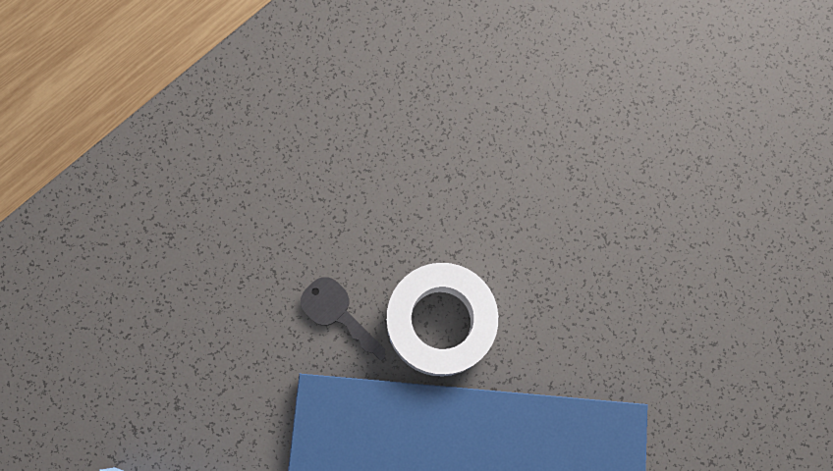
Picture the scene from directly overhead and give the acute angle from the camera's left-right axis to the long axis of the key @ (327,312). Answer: About 45°
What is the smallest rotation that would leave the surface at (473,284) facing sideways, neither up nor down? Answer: About 90°
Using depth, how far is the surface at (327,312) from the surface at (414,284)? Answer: About 0.05 m
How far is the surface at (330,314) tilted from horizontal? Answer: About 0°
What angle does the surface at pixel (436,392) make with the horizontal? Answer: About 1°
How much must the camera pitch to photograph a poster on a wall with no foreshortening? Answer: About 78°
